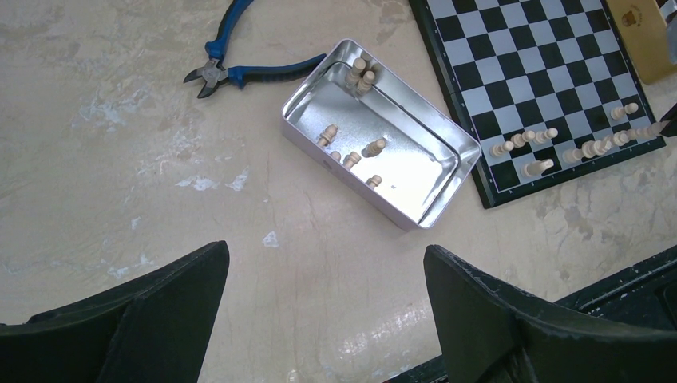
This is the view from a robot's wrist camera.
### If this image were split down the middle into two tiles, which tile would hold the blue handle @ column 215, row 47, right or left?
Left.

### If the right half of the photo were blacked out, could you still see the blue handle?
Yes.

